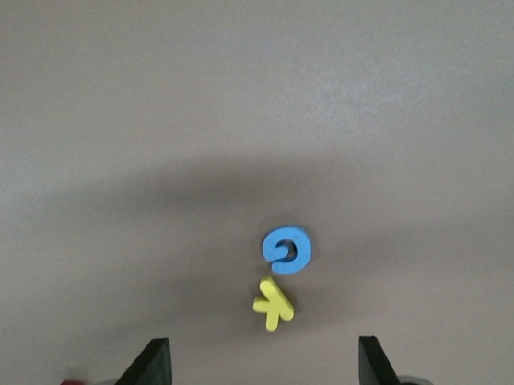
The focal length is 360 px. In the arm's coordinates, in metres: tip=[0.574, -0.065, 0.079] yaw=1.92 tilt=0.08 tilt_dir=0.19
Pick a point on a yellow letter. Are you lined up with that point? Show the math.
Yellow letter: pixel (273, 304)
Where the gripper would land: (272, 284)
Error right in the image ≈ 0.000 m
Error up in the image ≈ -0.015 m
Image right, in the arm's axes = (cos(yaw), sin(yaw)) = (cos(1.92), sin(1.92)) = (-0.342, 0.940)
Image up, in the arm's axes = (-sin(yaw), cos(yaw)) = (-0.940, -0.342)
Move = error right × image right + error up × image up = 0.000 × (-0.342, 0.940) + (-0.015) × (-0.940, -0.342) = (0.014, 0.005) m
Goal = tip + move = (0.574, -0.065) + (0.014, 0.005) = (0.588, -0.060) m
Length of the move = √(0.014² + 0.005²) = 0.015 m
Lined up (within 0.02 m)? 0.015 < 0.02, so yes
